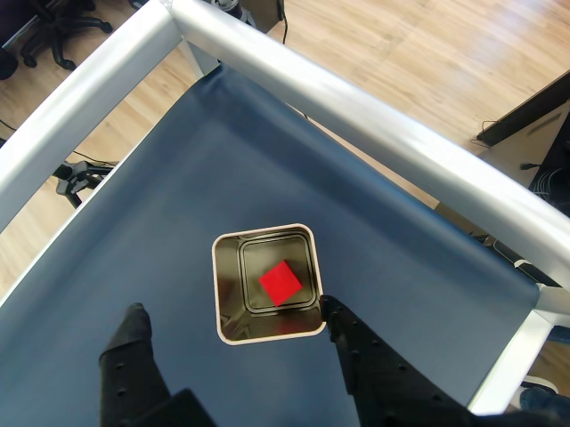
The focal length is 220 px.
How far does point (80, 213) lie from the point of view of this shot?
0.232 m
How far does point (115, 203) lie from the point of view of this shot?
0.231 m
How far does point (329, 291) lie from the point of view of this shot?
0.213 m
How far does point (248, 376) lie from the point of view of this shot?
0.212 m
